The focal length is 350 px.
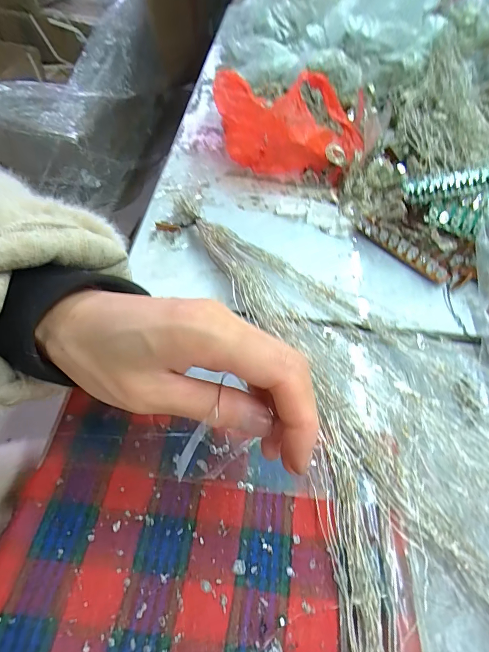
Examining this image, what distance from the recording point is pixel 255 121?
13.11 inches

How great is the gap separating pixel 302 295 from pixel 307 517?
149mm

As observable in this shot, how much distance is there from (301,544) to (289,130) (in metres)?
0.329

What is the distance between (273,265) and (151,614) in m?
0.225

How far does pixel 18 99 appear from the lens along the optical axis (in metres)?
1.250

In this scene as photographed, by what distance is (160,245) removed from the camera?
0.996ft

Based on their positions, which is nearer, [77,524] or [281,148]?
[77,524]

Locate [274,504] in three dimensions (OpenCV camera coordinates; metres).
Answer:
(0.016, 0.096, 0.190)

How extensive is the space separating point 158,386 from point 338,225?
251mm

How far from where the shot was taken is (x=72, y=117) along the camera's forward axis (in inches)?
52.76

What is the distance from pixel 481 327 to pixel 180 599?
10.48 inches

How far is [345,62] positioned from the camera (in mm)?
414

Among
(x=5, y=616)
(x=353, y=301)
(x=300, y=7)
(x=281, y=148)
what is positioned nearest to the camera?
(x=5, y=616)

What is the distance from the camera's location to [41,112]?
4.240ft

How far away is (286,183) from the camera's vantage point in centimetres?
36.3

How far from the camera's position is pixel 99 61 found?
1.490 metres

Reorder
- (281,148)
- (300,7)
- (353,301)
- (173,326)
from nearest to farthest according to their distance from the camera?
(173,326)
(353,301)
(281,148)
(300,7)

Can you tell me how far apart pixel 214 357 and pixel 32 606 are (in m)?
0.145

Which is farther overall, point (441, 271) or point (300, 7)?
point (300, 7)

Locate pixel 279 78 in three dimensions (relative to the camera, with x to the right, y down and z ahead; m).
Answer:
(0.045, -0.321, 0.456)

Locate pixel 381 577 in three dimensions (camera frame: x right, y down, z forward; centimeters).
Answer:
(6.7, 12.2, 17.1)

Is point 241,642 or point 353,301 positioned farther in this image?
point 353,301

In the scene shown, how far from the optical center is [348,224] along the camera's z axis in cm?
32.9
